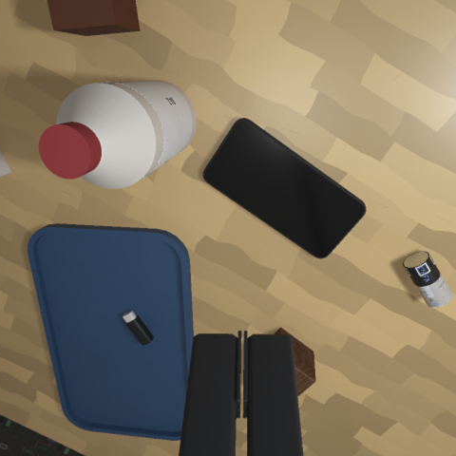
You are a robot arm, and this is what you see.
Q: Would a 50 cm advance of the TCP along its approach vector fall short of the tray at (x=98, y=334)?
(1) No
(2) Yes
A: (1) No
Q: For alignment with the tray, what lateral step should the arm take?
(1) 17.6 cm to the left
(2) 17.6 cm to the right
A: (1) 17.6 cm to the left
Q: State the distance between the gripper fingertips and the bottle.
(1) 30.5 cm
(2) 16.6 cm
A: (2) 16.6 cm
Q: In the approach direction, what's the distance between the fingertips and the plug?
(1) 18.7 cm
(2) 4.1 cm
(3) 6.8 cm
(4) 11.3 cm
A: (1) 18.7 cm
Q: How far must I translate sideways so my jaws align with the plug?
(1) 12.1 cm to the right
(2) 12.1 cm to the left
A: (2) 12.1 cm to the left
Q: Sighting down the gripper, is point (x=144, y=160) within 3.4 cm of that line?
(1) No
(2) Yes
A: (1) No
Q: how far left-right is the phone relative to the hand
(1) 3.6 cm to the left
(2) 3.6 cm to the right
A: (2) 3.6 cm to the right
